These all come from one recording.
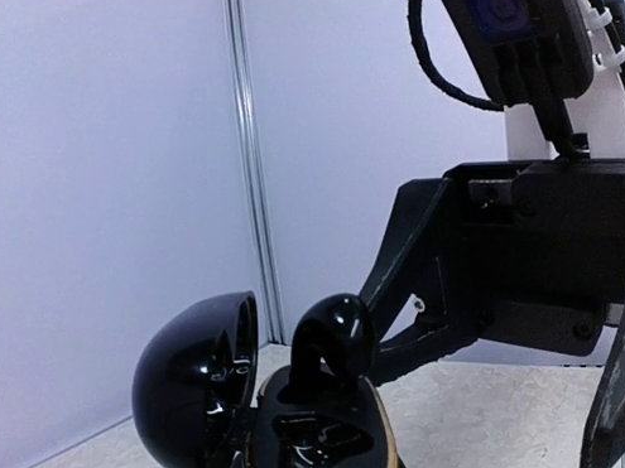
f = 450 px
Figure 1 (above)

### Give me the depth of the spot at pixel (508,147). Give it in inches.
The estimated depth of the spot at pixel (508,147) from the camera is 6.2 in.

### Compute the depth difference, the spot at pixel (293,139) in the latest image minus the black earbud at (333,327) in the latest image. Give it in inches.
With the black earbud at (333,327) in the latest image set to zero depth, the spot at pixel (293,139) in the latest image sits at 33.9 in.

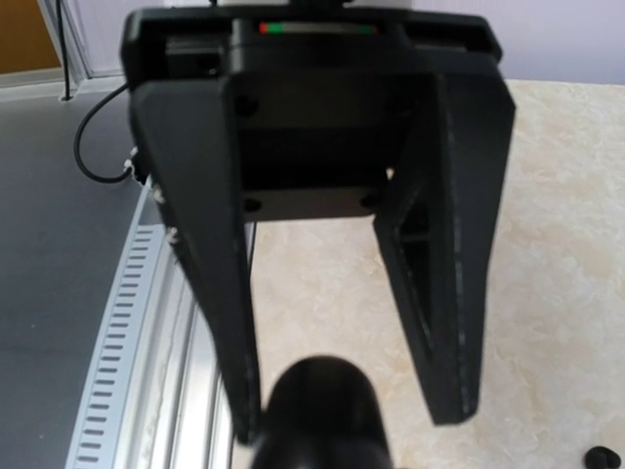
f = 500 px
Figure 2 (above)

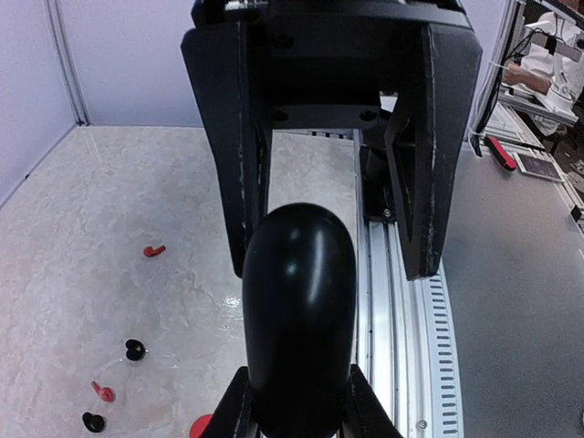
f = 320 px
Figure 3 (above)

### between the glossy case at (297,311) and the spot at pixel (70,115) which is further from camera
Of the glossy case at (297,311) and the spot at pixel (70,115), the one farther from the camera is the spot at pixel (70,115).

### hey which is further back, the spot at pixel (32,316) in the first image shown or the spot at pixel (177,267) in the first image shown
Given the spot at pixel (32,316) in the first image shown and the spot at pixel (177,267) in the first image shown, the farther one from the lens is the spot at pixel (177,267) in the first image shown.

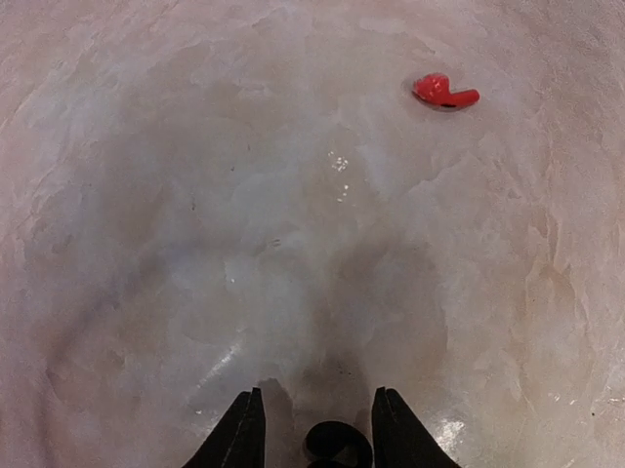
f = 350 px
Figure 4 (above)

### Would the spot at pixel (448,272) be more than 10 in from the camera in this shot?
No.

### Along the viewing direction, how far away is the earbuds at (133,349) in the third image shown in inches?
The photo places the earbuds at (133,349) in the third image shown at a depth of 12.8 in.

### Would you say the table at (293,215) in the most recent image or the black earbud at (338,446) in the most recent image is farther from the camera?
Of the table at (293,215) in the most recent image and the black earbud at (338,446) in the most recent image, the one sitting further away is the table.

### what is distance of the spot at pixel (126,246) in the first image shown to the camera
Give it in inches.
The z-distance from the camera to the spot at pixel (126,246) in the first image shown is 28.6 in.

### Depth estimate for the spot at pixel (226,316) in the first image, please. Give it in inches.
In camera coordinates, the spot at pixel (226,316) in the first image has a depth of 3.4 in.

